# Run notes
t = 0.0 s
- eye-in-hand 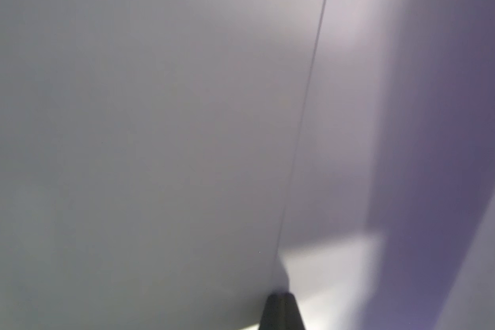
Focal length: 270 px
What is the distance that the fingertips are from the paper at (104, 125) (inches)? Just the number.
3.1
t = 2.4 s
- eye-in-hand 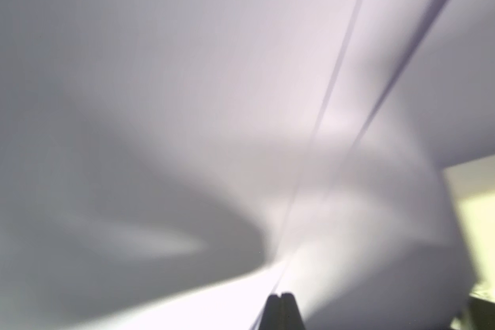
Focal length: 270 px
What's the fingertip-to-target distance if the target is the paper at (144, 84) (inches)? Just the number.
3.2
